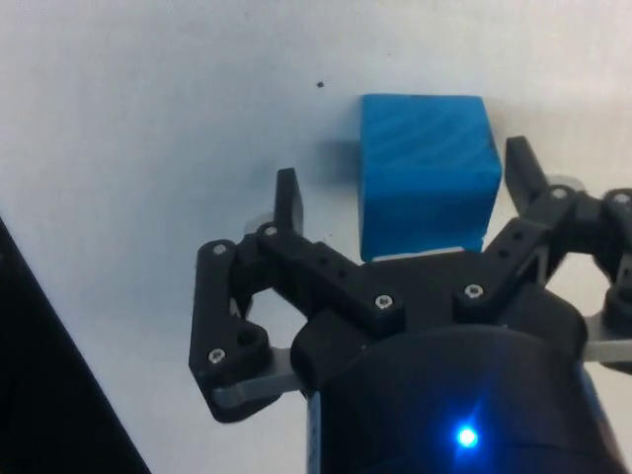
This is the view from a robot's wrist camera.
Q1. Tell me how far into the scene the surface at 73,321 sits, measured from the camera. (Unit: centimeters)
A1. 37.0 centimeters

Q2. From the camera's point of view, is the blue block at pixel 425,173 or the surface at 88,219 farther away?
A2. The surface at 88,219

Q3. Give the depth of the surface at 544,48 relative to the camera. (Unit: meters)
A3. 0.231 meters

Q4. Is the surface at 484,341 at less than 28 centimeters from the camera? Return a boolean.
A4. True

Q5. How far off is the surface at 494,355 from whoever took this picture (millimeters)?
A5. 113 millimeters

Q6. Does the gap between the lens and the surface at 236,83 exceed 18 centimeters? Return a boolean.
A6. True

